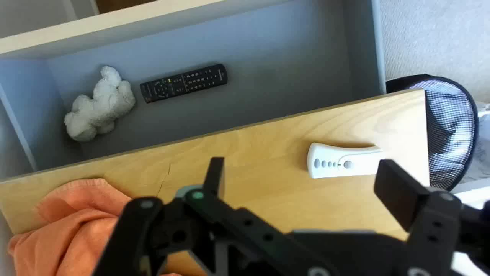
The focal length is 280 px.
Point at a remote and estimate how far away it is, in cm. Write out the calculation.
Pixel: (167, 87)
Opposite edges: (142, 94), (226, 73)
Size in the image = √((226 - 142)² + (94 - 73)²) = 87 px
True size ≈ 21.1 cm
Distance from the camera = focal length × true size / size in the image = 280 × 21.1 / 87 = 67.9 cm
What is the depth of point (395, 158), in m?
0.51
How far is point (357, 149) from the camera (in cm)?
48.9
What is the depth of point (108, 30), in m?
0.51
